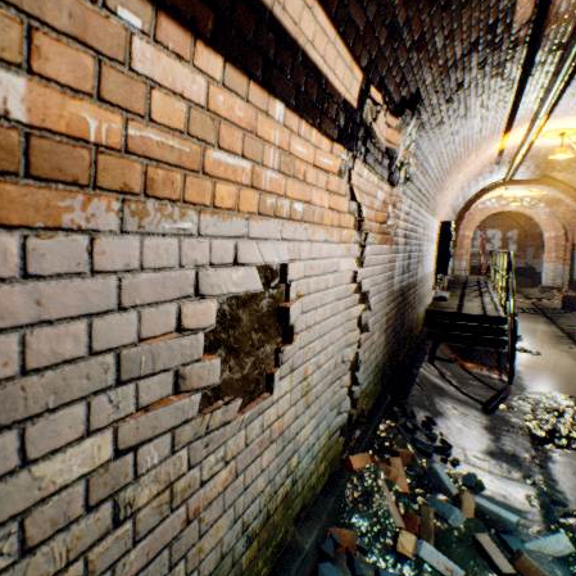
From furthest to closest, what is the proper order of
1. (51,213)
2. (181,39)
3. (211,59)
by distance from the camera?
(211,59) > (181,39) > (51,213)

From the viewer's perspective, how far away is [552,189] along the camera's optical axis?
1573 centimetres

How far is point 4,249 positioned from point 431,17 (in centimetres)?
327

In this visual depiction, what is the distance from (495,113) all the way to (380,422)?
18.5 feet

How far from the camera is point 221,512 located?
1.52 metres

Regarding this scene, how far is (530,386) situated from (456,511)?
5157mm

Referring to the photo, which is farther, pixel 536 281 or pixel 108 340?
pixel 536 281

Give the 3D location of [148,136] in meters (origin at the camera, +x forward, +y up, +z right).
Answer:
(0.96, 0.37, -0.35)

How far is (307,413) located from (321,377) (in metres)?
0.27

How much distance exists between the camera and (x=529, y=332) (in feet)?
39.9

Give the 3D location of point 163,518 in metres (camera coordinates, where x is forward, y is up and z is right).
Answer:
(1.20, -0.68, -0.37)

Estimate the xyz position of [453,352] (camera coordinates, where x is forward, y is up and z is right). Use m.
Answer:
(7.90, -1.14, 2.94)

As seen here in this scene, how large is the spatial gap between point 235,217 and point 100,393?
731mm

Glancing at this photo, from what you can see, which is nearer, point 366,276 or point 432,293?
point 366,276

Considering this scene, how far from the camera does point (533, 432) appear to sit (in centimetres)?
540

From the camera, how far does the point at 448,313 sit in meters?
8.72

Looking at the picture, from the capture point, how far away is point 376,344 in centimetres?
414

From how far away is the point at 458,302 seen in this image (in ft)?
33.8

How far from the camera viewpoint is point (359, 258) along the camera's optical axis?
125 inches

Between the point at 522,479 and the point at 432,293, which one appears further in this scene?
the point at 432,293

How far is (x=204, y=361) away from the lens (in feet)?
4.04

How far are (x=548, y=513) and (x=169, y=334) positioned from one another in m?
3.92

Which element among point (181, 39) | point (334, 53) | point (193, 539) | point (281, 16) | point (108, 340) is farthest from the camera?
point (334, 53)
